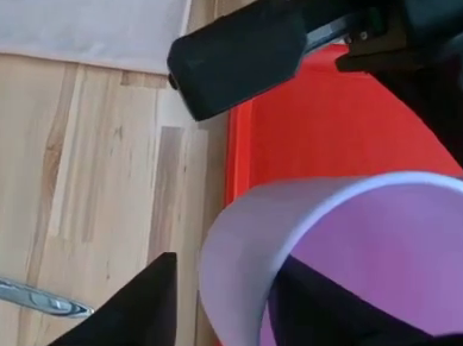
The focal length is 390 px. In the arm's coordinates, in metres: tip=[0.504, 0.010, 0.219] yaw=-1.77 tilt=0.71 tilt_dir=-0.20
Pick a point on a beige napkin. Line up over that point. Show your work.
Beige napkin: pixel (111, 26)
Going straight down, the gripper lands at: (217, 270)
Offset right in the image ≈ -0.082 m
Offset up in the image ≈ 0.276 m
Image right, in the arm's axes = (cos(yaw), sin(yaw)) = (cos(-1.77), sin(-1.77)) = (-0.198, -0.980)
Image up, in the arm's axes = (-sin(yaw), cos(yaw)) = (0.980, -0.198)
Move = offset right × image right + offset up × image up = -0.082 × (-0.198, -0.980) + 0.276 × (0.980, -0.198) = (0.287, 0.026) m
New position = tip + move = (0.504, 0.010) + (0.287, 0.026) = (0.791, 0.036) m
Distance to move = √(0.287² + 0.026²) = 0.288 m
Already lined up (within 0.02 m)? 0.288 ≥ 0.02, so no
